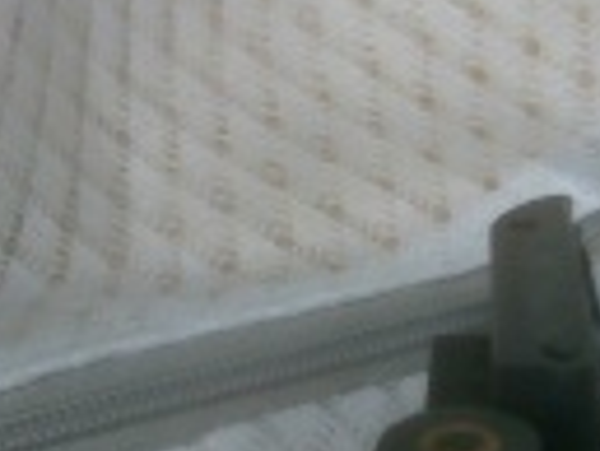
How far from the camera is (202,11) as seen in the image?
0.141m

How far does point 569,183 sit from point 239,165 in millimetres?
44

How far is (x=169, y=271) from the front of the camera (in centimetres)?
13.7

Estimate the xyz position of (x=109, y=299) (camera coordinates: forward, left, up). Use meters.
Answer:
(0.137, 0.024, -0.009)

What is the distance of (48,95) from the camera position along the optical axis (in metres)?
0.144

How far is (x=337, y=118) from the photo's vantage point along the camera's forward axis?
13.6cm

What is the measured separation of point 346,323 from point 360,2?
52mm

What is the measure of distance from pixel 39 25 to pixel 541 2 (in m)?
0.068

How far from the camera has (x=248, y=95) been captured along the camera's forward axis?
0.138 metres

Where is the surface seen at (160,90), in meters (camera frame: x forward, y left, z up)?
(0.141, 0.018, 0.018)

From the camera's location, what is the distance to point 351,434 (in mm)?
101

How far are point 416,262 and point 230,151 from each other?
3.2 cm

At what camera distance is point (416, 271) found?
0.377 ft

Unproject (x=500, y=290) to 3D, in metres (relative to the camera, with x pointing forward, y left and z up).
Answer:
(0.081, -0.016, -0.005)

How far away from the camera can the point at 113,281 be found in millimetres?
138

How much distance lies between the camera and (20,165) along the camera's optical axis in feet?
0.471
